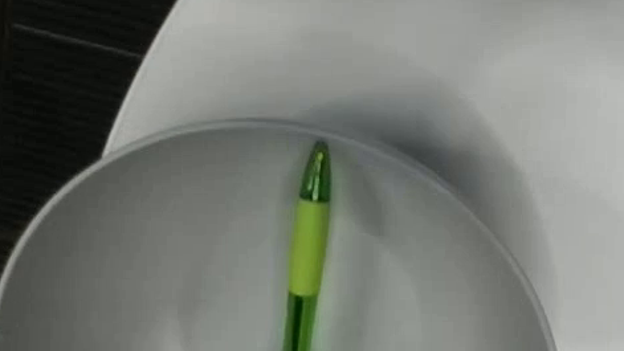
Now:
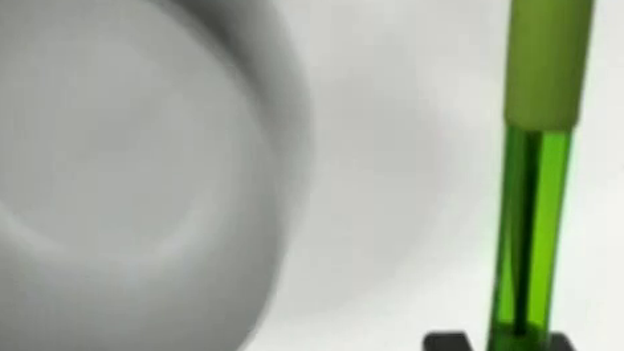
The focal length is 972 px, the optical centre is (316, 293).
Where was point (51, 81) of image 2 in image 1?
[275, 252]
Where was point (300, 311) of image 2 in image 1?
out of view
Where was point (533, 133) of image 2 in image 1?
moved
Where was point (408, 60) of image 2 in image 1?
out of view
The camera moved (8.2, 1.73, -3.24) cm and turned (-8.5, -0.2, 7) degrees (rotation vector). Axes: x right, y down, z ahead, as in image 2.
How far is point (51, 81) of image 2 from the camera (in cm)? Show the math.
Match in image 1: (275, 252)
Lens distortion: small
Corrected for the turn = (275, 252) rotated by (8.5, 0.2, -7) degrees = (264, 111)
Parallax in x = 264 - 51 = 213 px
Pixels from centre = 264 - 316 = -52 px
Depth = (focal length * move right - pixels from centre * move ahead) / parallax = (972 * 8.2 - (-52) * (-3.24)) / 213 = (7970.4 - 168.48) / 213 = 7801.92 / 213 = 36.6 cm
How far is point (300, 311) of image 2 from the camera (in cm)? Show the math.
Match in image 1: out of view, so can't triangulate
Estimated depth ≈ 41.2 cm
